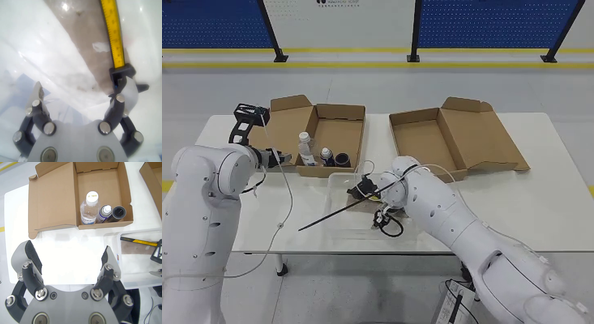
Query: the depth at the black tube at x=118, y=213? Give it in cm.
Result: roughly 30.6 centimeters
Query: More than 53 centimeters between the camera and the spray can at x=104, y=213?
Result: nope
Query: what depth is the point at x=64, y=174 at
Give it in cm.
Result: roughly 32.4 centimeters
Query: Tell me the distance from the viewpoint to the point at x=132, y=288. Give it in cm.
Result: roughly 33.7 centimeters
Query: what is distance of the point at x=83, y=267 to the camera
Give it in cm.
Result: roughly 36.7 centimeters
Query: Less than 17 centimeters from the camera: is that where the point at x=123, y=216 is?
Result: nope
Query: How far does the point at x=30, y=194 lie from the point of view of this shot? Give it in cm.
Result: roughly 37.3 centimeters
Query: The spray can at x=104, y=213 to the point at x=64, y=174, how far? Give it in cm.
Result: roughly 27.4 centimeters
